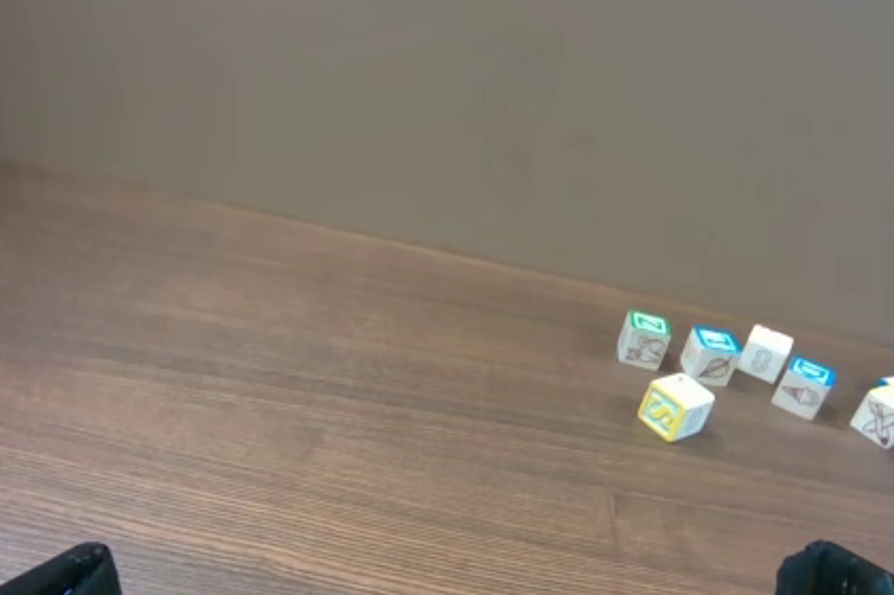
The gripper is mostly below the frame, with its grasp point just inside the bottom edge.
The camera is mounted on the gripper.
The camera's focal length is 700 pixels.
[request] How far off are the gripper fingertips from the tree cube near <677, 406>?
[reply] Around 14.0 inches
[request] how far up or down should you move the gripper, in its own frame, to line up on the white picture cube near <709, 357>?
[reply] 6.3 inches down
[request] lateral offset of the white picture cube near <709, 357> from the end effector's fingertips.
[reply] 6.9 inches to the right
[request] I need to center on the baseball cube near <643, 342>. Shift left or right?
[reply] Right
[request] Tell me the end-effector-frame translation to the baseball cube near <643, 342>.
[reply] 5.1 inches to the right; 6.0 inches down; 14.9 inches forward
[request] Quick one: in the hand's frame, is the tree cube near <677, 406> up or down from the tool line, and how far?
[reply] 6.1 inches down
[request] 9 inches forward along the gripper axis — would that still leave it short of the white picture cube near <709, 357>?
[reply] Yes
